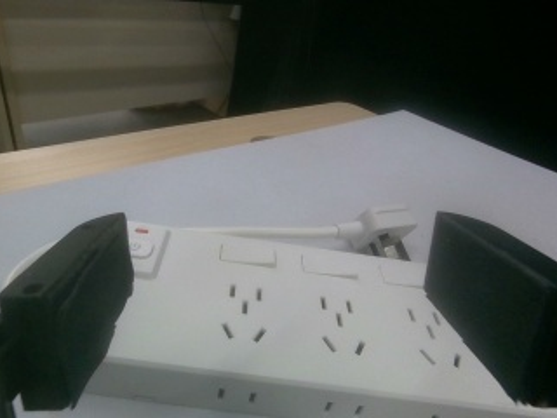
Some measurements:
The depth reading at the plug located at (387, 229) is 24 cm.
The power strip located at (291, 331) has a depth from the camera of 17 cm.
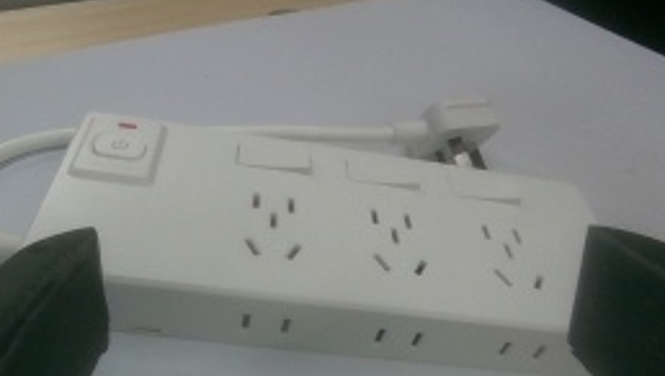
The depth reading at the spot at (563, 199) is 25 cm.
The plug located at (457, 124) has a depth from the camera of 27 cm.
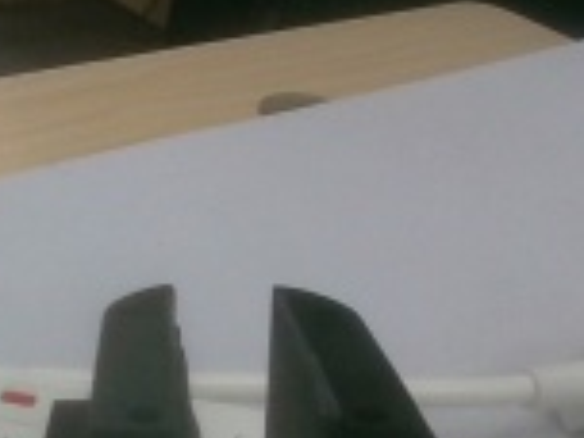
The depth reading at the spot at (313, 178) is 31 cm.
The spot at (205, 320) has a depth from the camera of 23 cm.
